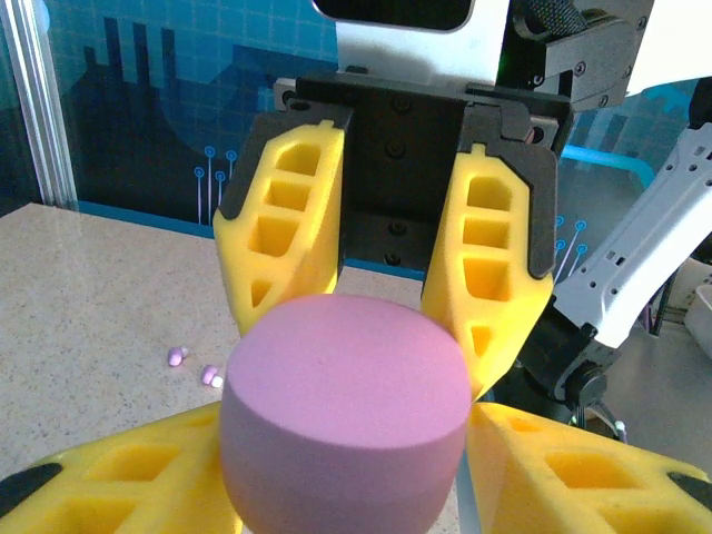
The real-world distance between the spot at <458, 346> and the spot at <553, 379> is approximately 353mm.
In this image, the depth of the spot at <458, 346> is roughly 83mm.
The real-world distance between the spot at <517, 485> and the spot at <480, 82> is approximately 120mm.
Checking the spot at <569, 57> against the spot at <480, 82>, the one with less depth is the spot at <480, 82>.
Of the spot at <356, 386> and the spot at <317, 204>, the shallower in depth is the spot at <356, 386>.
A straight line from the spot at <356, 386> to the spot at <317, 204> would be 50mm long.
